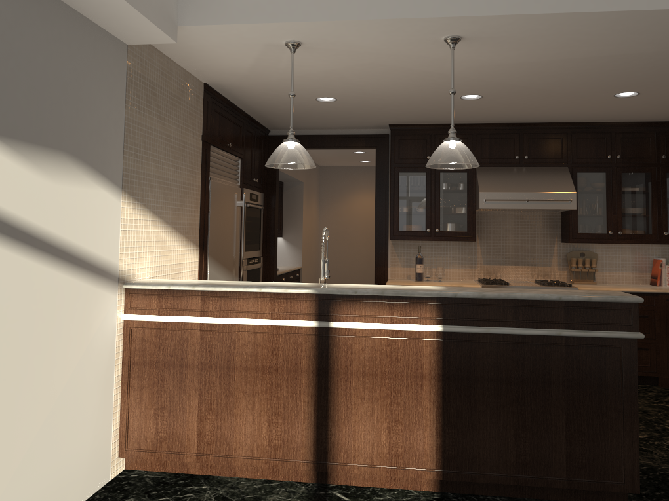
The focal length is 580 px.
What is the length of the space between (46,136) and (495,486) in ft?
9.50

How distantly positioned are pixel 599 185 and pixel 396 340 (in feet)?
12.4

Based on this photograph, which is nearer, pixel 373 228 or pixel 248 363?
pixel 248 363

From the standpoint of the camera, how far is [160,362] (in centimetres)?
341

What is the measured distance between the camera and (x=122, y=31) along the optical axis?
3084 millimetres

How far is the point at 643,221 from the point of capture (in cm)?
587

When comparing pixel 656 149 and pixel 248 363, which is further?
pixel 656 149

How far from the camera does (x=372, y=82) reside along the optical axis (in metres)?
4.46

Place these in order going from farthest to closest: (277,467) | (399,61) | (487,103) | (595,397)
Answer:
1. (487,103)
2. (399,61)
3. (277,467)
4. (595,397)

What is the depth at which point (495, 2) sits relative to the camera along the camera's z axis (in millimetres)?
3024

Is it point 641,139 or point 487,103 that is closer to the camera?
point 487,103

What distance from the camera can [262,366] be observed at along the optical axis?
333cm

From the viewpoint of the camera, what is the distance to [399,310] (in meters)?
3.22

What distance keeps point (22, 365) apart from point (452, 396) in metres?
2.10

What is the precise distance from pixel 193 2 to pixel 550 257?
4632mm

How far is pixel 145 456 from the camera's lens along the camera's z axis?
343cm

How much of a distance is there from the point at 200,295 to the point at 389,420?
1263 mm

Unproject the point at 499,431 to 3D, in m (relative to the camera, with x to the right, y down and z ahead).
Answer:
(0.87, 0.96, 3.17)

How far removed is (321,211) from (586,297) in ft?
24.1

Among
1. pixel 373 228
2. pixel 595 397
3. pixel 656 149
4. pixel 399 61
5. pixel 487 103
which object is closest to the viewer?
pixel 595 397

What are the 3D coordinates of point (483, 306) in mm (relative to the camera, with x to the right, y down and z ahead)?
(804, 298, 3163)

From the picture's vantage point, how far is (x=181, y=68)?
409 centimetres

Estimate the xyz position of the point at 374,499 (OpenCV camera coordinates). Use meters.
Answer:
(0.21, 1.31, 3.19)
